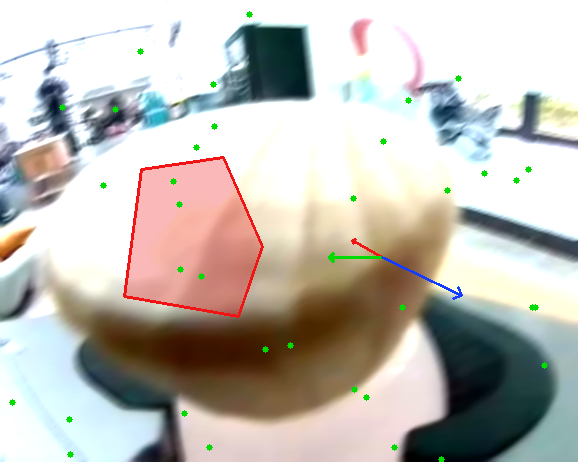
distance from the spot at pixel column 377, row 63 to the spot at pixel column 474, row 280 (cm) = 30
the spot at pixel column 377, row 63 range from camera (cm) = 15
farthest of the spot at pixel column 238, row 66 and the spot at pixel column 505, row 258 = spot at pixel column 238, row 66
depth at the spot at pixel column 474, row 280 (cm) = 28
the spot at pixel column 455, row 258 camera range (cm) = 32
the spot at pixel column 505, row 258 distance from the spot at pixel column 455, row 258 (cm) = 84
